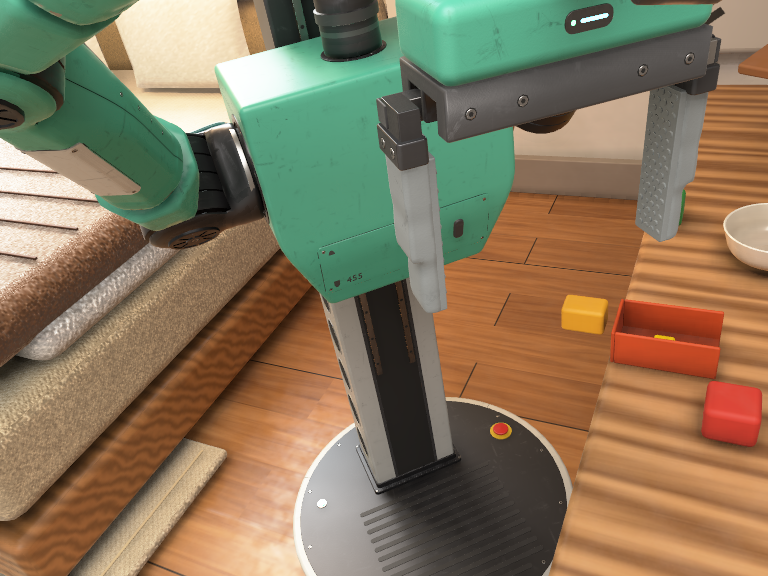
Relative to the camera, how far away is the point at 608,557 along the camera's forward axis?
0.722m

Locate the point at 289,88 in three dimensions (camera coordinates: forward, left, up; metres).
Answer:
(0.738, 0.103, 0.217)

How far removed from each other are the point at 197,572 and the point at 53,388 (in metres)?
0.559

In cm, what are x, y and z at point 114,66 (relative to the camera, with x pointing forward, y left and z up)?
(332.5, 132.4, 108.8)

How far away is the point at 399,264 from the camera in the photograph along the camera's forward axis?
0.901 metres

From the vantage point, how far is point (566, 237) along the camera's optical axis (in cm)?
255.1

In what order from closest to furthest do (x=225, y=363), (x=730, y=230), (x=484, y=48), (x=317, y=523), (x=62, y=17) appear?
(x=484, y=48) → (x=62, y=17) → (x=730, y=230) → (x=317, y=523) → (x=225, y=363)

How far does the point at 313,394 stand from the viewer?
2.082 meters

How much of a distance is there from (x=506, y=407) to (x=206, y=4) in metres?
1.769

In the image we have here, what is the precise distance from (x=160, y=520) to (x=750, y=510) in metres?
1.445

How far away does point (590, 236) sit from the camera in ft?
8.300

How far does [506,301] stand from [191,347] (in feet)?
3.403

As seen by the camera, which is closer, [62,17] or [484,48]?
[484,48]

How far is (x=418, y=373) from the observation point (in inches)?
50.61

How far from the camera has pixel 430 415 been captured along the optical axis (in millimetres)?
1357

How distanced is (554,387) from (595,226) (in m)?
0.881

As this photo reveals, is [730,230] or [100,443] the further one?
[100,443]

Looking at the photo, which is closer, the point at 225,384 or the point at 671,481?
the point at 671,481

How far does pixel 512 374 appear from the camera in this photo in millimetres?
2012

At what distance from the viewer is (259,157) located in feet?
2.437

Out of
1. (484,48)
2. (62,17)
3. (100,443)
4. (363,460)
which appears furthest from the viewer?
(100,443)

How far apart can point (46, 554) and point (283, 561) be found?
540mm

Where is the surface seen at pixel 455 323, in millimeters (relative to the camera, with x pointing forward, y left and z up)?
(2247, -237, -118)
